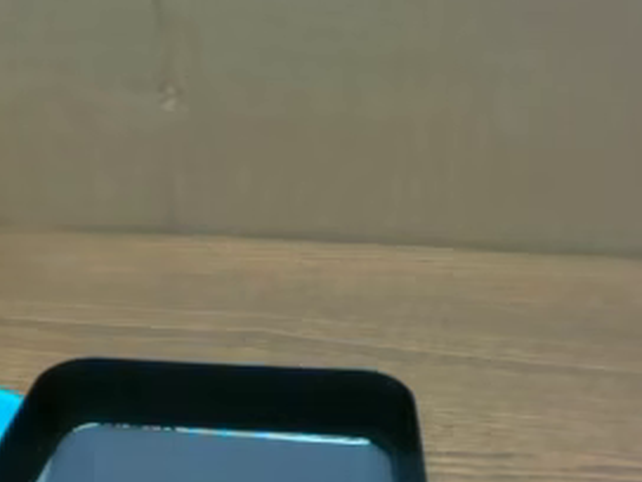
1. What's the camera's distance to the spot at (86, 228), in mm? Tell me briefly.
The spot at (86, 228) is at a depth of 650 mm.
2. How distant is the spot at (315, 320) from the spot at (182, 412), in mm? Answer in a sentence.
The direct distance between the spot at (182, 412) and the spot at (315, 320) works out to 149 mm.
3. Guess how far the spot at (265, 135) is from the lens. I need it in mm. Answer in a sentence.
The distance from the camera to the spot at (265, 135) is 602 mm.
